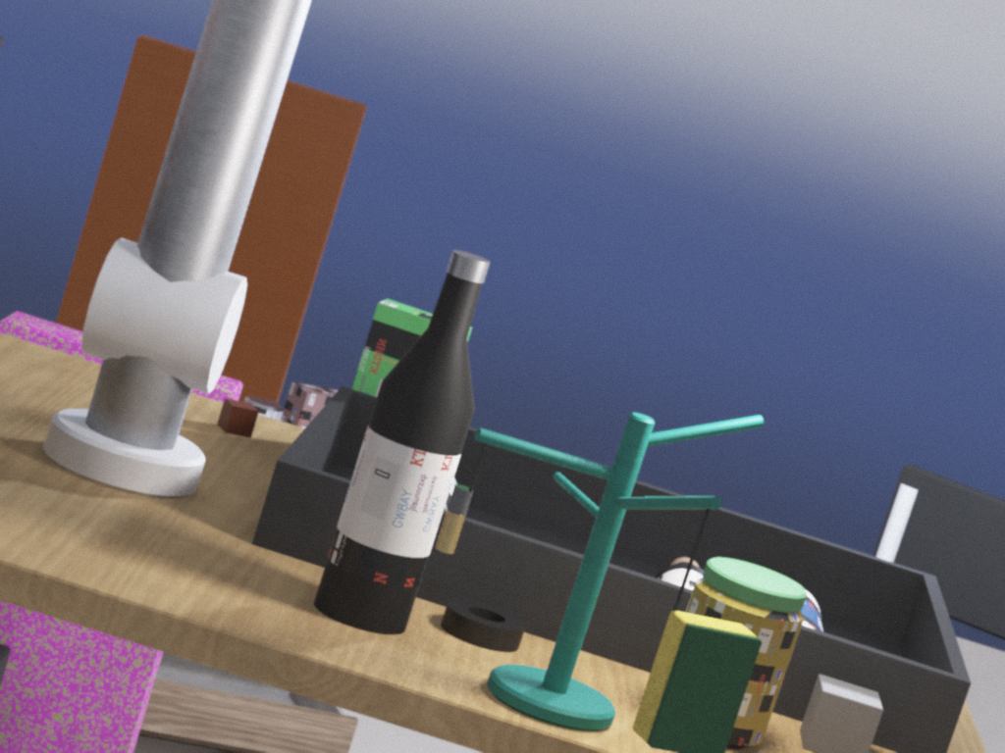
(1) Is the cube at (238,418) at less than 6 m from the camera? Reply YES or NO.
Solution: YES.
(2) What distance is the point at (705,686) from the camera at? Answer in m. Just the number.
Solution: 1.99
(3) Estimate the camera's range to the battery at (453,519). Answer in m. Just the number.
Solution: 2.09
